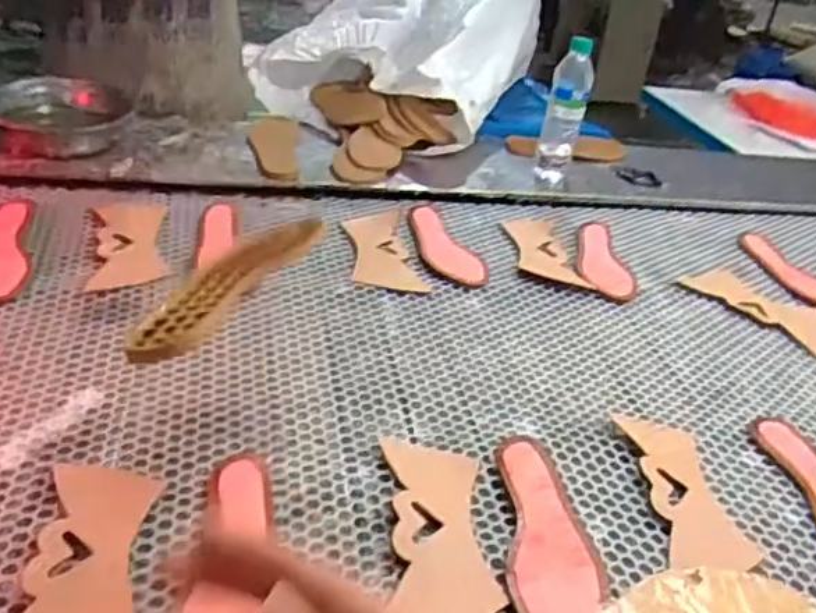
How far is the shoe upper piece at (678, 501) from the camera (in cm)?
73.5
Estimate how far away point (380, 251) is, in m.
1.035
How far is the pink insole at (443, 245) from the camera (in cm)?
107.3
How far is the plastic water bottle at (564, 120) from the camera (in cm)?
125.3
